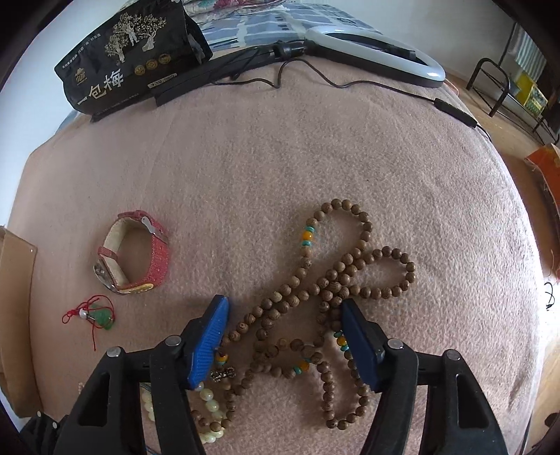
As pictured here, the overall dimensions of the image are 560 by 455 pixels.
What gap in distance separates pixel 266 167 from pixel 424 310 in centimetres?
14.4

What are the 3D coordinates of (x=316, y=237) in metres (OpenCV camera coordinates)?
(0.021, -0.004, 0.128)

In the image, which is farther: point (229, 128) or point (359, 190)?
point (229, 128)

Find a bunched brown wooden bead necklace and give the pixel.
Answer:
[336,280]

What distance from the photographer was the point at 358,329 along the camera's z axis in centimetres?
8.7

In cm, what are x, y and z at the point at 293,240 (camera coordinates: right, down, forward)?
(0.7, -0.2, 12.8)

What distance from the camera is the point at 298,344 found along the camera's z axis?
107 mm

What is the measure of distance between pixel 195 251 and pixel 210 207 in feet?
0.11

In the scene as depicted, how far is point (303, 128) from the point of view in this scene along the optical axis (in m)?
0.16

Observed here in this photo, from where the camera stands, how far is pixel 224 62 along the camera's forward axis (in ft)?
0.60

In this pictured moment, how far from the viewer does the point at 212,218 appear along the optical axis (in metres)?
0.14

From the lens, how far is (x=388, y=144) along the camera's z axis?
6.02 inches

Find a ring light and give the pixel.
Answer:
(378, 49)

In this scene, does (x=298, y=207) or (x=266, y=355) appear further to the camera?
(x=298, y=207)

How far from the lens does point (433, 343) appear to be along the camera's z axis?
0.10 m

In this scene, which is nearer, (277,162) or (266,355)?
(266,355)

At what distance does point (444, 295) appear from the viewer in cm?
11.1

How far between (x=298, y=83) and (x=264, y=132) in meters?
0.10
